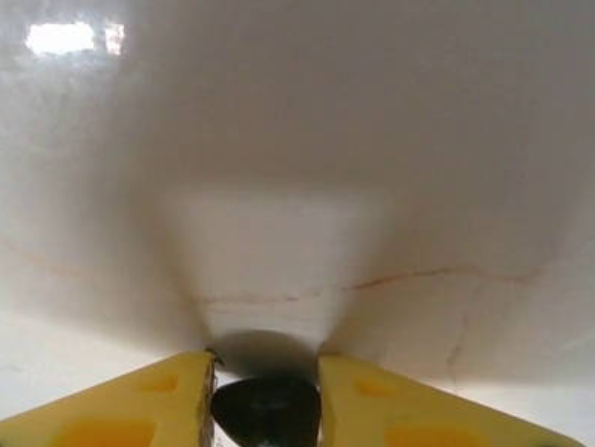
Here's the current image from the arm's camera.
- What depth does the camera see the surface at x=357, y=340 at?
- About 0.088 m
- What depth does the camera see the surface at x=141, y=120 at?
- About 0.060 m
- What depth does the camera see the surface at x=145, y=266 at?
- About 0.079 m
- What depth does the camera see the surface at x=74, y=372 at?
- About 0.104 m
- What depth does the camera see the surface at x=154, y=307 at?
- About 0.086 m
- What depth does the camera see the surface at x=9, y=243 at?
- About 0.078 m
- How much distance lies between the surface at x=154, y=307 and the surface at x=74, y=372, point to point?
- About 0.030 m
